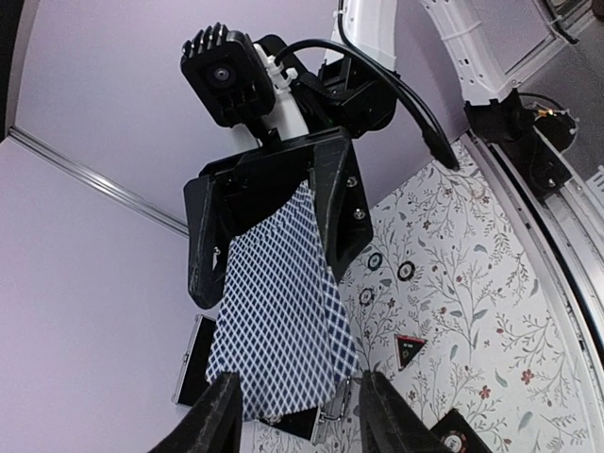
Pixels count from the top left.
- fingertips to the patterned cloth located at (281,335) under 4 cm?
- yes
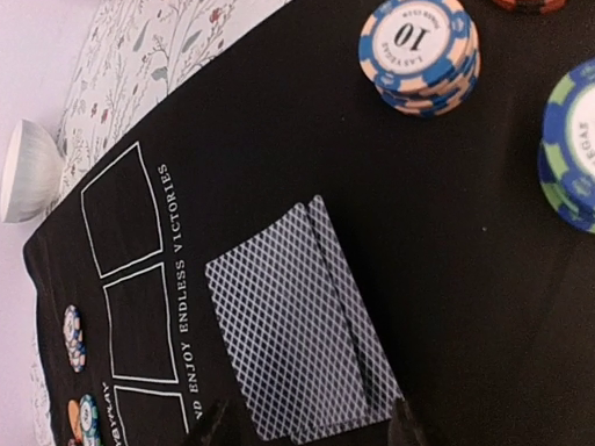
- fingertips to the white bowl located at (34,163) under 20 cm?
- no
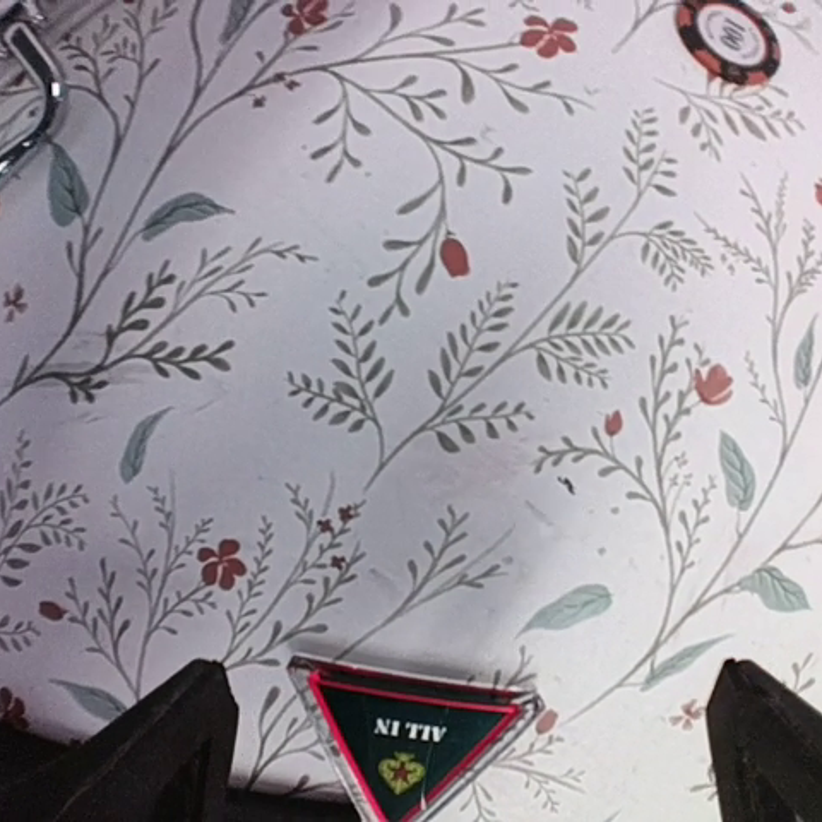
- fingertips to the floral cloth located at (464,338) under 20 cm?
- yes
